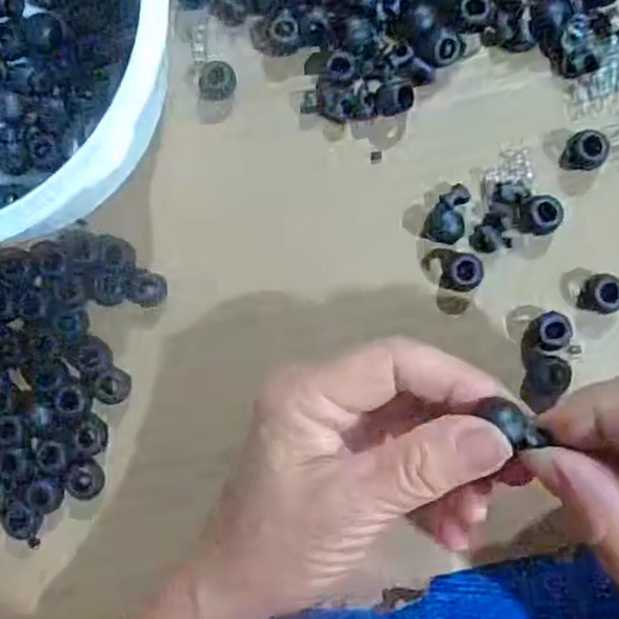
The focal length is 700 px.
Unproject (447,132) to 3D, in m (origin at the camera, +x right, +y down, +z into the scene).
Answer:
(0.059, -0.076, 0.304)

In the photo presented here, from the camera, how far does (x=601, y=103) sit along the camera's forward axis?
290mm

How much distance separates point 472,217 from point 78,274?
0.540ft

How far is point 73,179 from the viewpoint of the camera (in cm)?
22.1

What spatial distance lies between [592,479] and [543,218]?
0.12 meters

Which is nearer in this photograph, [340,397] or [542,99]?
[340,397]

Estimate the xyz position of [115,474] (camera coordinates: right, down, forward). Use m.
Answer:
(-0.081, 0.069, 0.288)

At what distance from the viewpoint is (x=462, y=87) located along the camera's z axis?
299 millimetres

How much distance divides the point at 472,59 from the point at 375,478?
0.18 meters

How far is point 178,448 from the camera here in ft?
0.97

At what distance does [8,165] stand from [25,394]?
9.6 cm

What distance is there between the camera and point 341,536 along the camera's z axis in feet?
0.73

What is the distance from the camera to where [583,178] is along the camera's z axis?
291 mm

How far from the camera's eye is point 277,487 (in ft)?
0.75

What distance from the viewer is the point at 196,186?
0.30 m

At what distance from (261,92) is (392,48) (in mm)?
57

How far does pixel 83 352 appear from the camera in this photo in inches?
11.13

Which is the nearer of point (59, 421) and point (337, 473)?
point (337, 473)

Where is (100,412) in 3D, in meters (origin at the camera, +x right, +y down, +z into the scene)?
(-0.087, 0.043, 0.284)

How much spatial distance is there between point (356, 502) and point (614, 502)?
0.07m

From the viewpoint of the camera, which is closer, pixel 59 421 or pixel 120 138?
pixel 120 138
